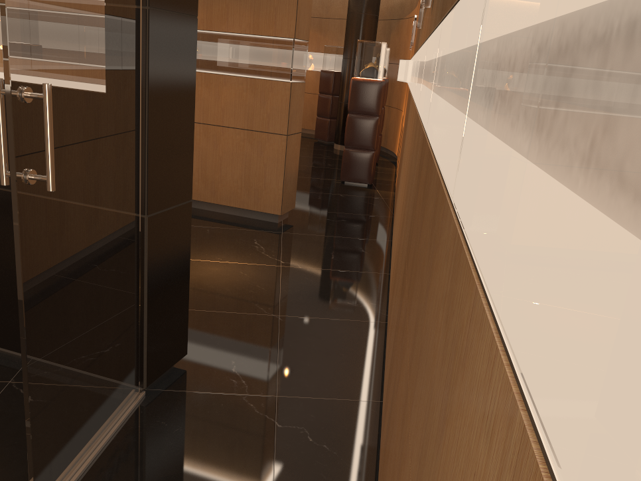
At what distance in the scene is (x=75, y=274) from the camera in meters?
2.14

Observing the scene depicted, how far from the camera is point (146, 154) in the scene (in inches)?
101

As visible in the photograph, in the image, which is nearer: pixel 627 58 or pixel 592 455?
pixel 592 455

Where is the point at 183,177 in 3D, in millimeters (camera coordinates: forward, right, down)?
(2889, -671, -310)

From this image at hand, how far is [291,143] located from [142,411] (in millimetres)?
3746

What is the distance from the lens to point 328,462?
2582mm

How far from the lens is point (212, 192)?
6323 mm

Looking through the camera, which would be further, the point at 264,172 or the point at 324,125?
the point at 324,125

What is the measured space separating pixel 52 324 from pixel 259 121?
4208 mm

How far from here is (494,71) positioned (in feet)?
2.55

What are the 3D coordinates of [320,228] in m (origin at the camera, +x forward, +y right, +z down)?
(6.18, 0.00, -0.12)

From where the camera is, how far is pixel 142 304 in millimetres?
2775

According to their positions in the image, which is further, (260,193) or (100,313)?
(260,193)

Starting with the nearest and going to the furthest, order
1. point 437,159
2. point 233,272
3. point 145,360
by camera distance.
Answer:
point 437,159 < point 145,360 < point 233,272

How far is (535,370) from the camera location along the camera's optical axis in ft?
1.37

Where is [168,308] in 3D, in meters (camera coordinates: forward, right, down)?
(2.98, -0.77, 0.34)

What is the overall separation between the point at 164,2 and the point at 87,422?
1764 mm

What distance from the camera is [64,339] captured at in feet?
6.97

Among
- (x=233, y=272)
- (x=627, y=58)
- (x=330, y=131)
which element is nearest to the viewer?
(x=627, y=58)

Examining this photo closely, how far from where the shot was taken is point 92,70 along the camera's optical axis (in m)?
2.08

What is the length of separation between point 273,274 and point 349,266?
2.38ft

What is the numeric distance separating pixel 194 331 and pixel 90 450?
1256 mm

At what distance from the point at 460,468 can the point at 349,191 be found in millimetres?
7599
